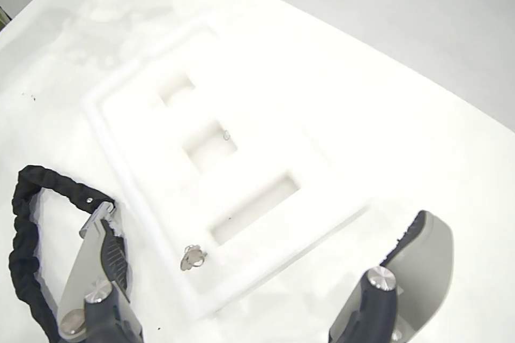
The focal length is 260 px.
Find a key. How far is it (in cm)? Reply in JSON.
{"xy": [191, 258], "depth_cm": 24.2}
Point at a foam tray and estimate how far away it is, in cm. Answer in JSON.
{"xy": [141, 87], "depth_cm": 31.3}
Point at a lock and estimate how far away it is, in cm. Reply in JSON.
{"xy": [20, 258], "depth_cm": 29.5}
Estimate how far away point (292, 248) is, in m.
0.232
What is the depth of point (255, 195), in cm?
25.9
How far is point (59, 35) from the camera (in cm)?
41.1
